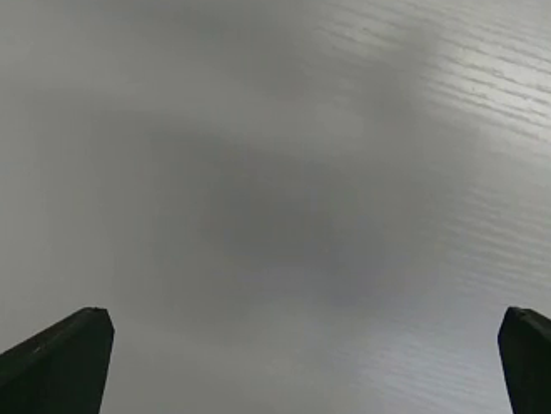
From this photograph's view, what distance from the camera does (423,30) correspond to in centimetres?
25.5

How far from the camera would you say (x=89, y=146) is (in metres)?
0.289

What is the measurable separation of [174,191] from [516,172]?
0.469 feet

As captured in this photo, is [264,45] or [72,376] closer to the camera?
[72,376]

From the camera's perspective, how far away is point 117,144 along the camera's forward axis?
0.940 ft

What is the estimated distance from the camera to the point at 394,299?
0.278 m

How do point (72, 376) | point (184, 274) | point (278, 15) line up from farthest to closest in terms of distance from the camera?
point (184, 274) > point (278, 15) > point (72, 376)

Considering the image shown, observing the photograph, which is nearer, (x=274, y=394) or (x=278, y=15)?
(x=278, y=15)

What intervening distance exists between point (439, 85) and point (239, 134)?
0.275 ft

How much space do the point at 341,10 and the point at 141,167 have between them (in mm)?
107

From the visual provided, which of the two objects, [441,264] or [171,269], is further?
[171,269]

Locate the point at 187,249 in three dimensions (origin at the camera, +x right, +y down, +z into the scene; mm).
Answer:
(-38, 19, 291)

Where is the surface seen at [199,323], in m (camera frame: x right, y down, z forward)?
(-0.034, 0.052, 0.297)

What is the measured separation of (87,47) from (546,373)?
0.753ft

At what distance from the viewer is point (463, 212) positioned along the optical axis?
0.871ft

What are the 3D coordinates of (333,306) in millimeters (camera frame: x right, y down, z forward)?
(25, 43, 284)

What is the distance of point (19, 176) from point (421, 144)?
0.176 meters

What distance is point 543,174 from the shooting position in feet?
0.842

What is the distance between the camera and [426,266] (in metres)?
0.273

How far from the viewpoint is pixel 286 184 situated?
277 millimetres

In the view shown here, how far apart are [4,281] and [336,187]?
161 mm

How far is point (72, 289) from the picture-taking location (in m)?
0.305

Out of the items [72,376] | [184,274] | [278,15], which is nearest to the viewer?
[72,376]
